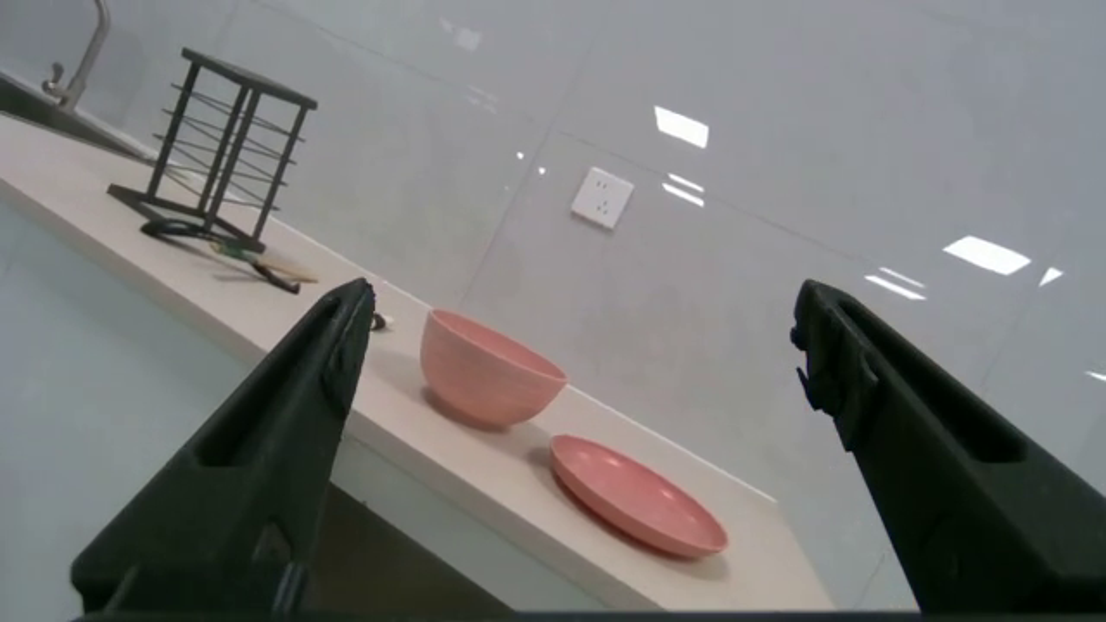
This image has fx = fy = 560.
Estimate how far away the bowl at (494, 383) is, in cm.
49.8
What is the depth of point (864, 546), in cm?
84.9
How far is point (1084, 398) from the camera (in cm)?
78.1
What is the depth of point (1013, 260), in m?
0.80
